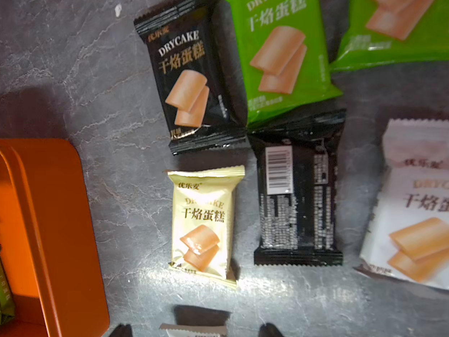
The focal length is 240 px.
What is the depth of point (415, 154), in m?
0.12
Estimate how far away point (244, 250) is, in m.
0.18
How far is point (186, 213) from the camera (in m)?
0.17
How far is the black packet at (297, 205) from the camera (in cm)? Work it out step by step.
Real span ≈ 8.4 cm
Endpoints: (297, 120), (297, 264)
Span in pixels = 264 − 120 = 144 px
Depth = focal length × real span / span in pixels = 240 × 8.4 / 144 = 14.0 cm
